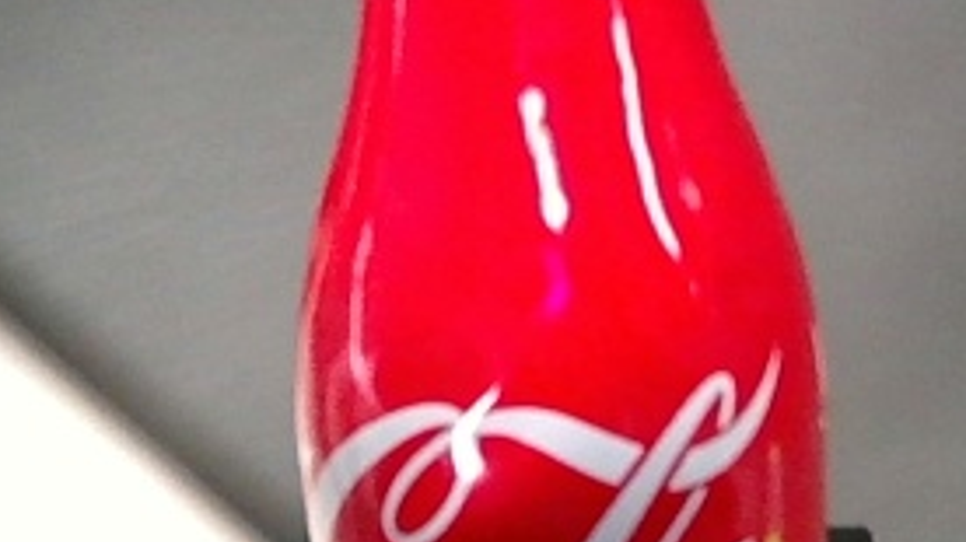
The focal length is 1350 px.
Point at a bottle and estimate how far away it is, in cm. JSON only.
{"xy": [561, 375], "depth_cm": 9.9}
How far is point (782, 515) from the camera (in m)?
0.11
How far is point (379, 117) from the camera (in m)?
0.10
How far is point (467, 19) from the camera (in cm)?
10.0
